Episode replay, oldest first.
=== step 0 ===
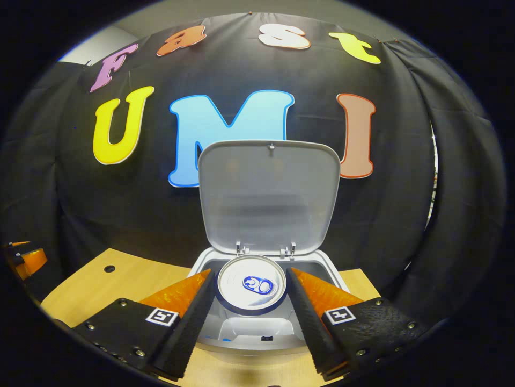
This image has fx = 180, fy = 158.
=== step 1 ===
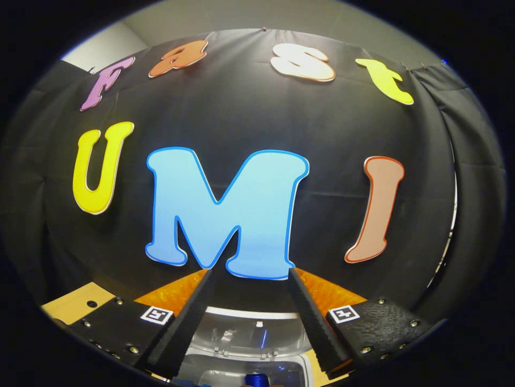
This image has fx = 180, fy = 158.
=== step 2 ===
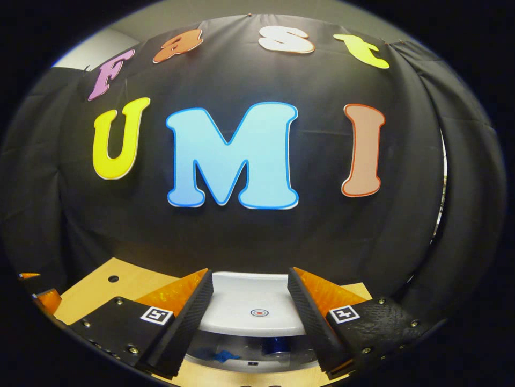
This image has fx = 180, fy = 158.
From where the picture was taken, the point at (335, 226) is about 17.3 inches away.
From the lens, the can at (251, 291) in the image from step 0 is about 4.5 inches away.
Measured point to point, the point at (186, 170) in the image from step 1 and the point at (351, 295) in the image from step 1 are 13.1 inches apart.
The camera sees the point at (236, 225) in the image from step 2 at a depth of 17.2 inches.
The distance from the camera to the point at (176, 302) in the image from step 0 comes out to 3.1 inches.
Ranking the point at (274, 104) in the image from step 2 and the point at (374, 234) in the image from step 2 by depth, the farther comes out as the point at (374, 234) in the image from step 2.
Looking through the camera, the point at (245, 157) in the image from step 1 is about 12.5 inches away.
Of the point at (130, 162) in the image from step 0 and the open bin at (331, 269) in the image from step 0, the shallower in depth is the open bin at (331, 269) in the image from step 0.
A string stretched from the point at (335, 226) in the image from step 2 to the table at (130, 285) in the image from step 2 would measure 29.7 inches.
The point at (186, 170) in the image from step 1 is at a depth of 12.3 inches.
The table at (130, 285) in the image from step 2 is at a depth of 16.5 inches.
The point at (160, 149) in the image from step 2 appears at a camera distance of 15.9 inches.
